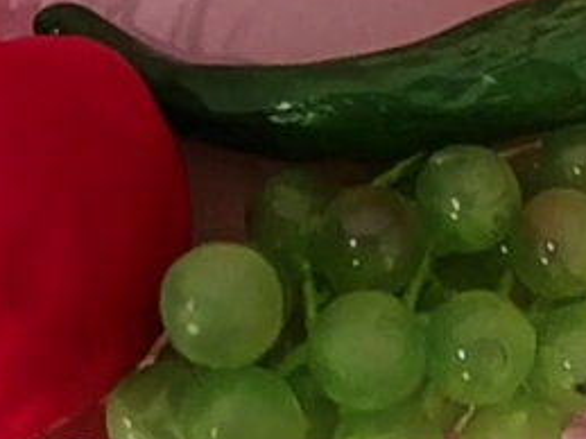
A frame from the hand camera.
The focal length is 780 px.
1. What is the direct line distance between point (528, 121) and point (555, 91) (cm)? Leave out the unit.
0.7
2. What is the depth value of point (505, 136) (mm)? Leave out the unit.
135
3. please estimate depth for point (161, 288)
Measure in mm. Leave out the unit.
112
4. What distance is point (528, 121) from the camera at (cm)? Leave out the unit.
13.2
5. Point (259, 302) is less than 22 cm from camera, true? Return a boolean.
True
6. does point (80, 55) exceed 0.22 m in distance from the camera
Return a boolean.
False
